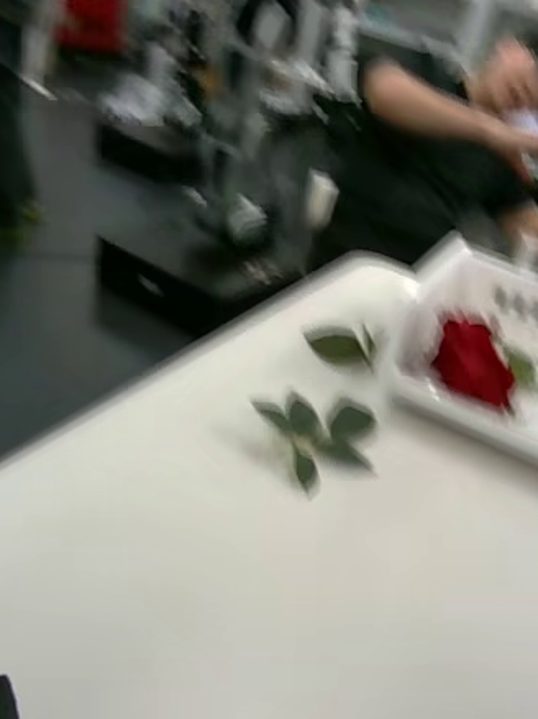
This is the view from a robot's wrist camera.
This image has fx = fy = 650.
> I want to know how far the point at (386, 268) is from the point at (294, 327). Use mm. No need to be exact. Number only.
315
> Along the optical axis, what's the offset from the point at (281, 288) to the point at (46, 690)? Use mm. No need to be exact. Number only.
-2037
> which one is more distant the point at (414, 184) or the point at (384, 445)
point at (414, 184)
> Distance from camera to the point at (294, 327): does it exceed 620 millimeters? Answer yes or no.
yes
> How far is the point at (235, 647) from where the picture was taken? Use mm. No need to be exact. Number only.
390
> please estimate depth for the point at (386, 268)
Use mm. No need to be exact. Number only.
1030
